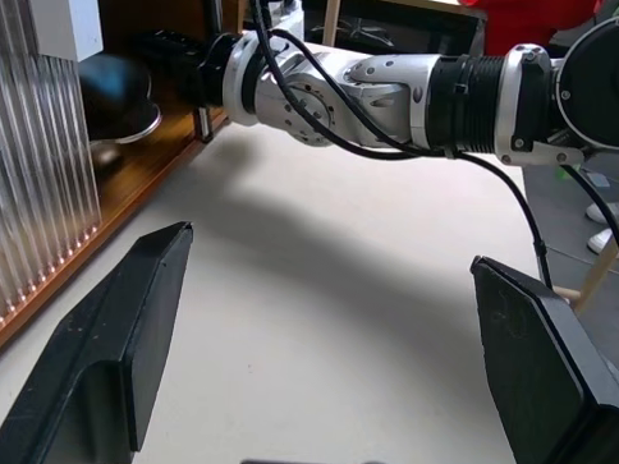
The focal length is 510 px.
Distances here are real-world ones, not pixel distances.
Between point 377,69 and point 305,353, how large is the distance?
17.6 cm

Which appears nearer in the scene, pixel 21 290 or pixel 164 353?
pixel 164 353

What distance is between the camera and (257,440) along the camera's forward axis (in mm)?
238

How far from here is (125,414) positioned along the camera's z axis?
0.240ft

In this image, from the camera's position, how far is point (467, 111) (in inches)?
11.16

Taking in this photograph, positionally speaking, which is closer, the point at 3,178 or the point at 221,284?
the point at 3,178

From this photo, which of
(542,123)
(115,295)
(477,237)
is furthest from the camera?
(477,237)

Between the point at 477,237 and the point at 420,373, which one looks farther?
the point at 477,237

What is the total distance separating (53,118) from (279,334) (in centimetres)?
16.3

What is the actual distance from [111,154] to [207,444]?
0.225 m

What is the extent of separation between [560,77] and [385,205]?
0.557 ft

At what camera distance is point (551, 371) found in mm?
79

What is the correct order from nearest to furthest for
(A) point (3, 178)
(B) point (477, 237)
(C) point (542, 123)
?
1. (A) point (3, 178)
2. (C) point (542, 123)
3. (B) point (477, 237)

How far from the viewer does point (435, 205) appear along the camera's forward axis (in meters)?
0.406

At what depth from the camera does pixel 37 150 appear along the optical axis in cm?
23.1

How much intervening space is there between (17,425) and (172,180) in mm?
347

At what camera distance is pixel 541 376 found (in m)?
0.082

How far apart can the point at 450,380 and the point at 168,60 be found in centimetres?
28.9

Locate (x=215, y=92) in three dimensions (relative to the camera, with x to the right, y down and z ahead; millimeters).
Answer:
(-68, -101, 360)

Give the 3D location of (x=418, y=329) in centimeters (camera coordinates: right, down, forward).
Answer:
(6.5, 5.8, 30.3)

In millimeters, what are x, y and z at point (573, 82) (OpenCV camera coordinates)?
(133, -76, 251)

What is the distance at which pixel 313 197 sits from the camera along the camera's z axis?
1.300 feet

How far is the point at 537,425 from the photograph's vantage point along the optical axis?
82 millimetres
